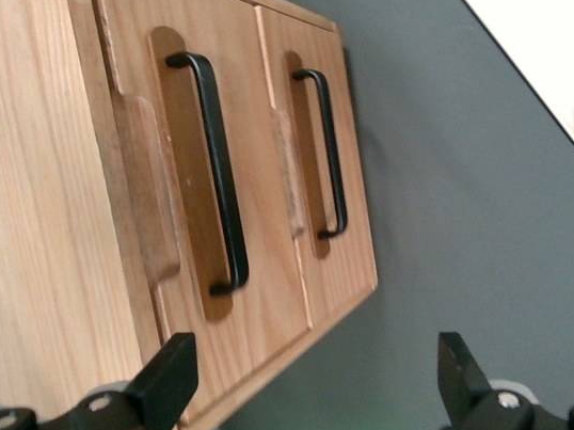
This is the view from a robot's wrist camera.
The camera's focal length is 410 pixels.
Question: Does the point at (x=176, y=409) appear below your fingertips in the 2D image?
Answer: yes

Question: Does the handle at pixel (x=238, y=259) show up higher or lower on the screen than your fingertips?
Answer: higher

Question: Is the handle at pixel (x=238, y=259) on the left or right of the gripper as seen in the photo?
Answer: left

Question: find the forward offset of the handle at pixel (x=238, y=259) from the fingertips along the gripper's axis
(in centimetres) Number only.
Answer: 12.8

